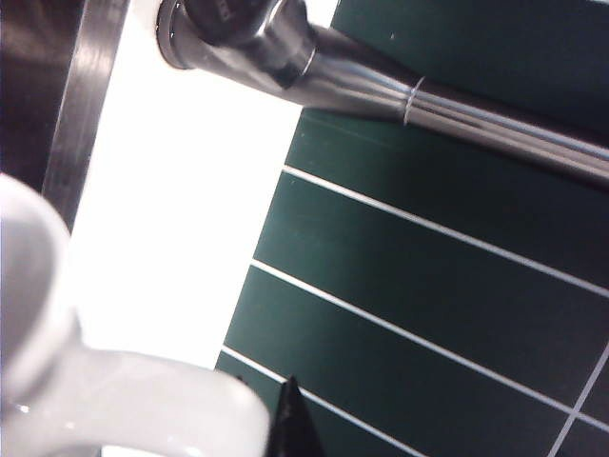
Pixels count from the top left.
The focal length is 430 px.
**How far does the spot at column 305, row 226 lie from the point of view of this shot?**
Approximately 31.5 centimeters.

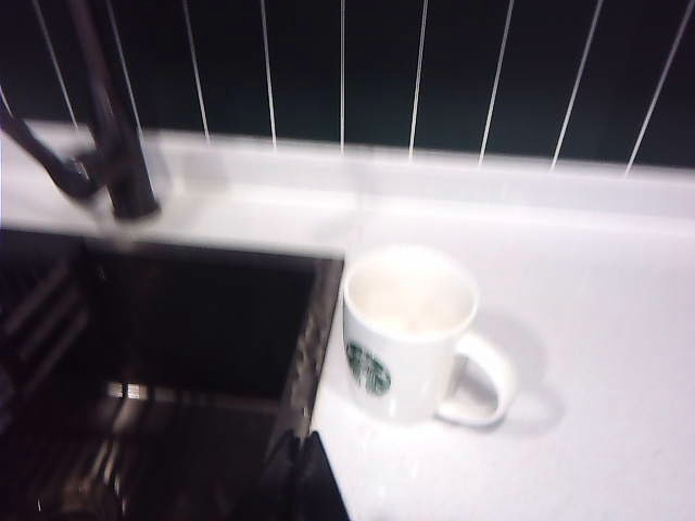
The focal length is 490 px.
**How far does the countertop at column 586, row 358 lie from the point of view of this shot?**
Approximately 39.3 centimeters.

